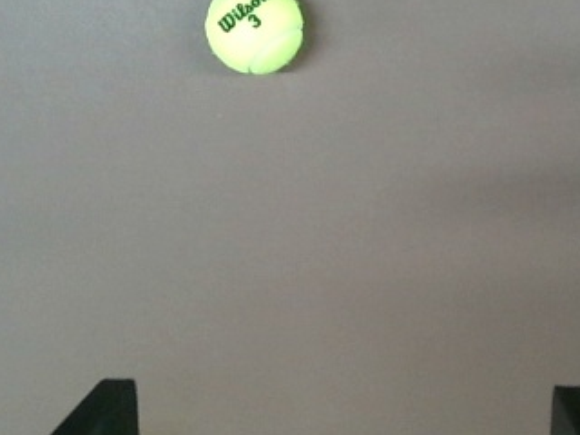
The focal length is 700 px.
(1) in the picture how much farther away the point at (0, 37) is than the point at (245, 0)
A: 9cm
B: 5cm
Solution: A
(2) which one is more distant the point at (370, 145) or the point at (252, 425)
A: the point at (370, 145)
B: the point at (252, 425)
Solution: B
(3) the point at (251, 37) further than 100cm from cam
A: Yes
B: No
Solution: B
